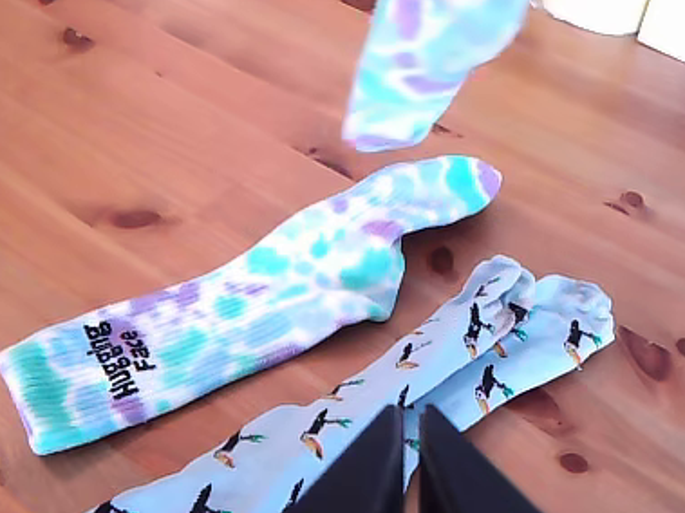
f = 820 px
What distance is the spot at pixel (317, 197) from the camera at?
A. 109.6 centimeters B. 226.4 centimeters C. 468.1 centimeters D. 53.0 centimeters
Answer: D. 53.0 centimeters
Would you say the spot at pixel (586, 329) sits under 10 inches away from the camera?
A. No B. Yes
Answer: A. No
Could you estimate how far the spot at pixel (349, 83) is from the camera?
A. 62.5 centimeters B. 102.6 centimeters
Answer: A. 62.5 centimeters
